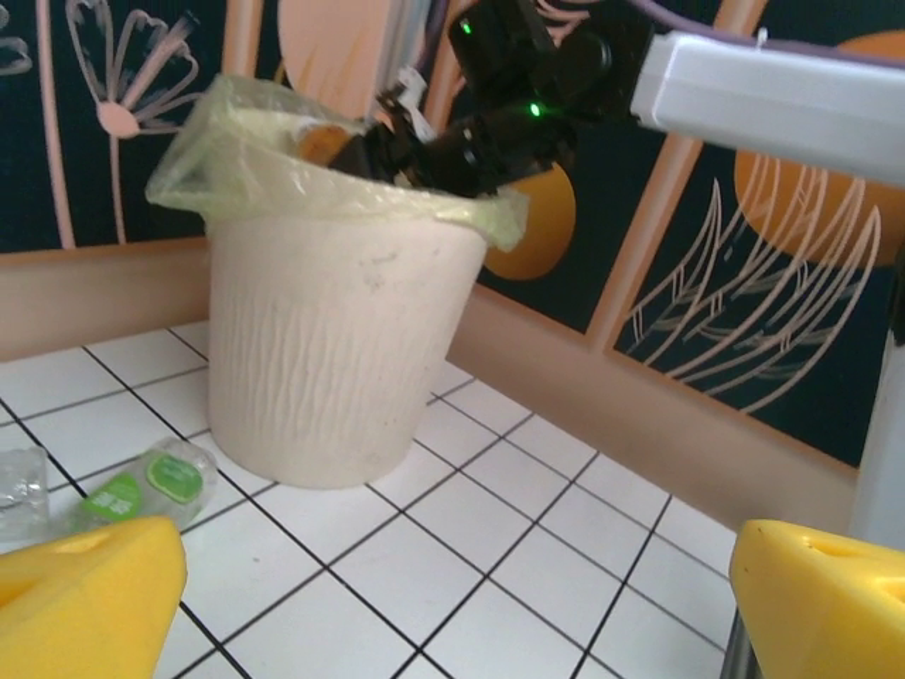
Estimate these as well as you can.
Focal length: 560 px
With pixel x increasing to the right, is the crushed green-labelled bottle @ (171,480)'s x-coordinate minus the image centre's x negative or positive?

negative

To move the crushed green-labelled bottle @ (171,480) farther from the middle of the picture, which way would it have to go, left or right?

left

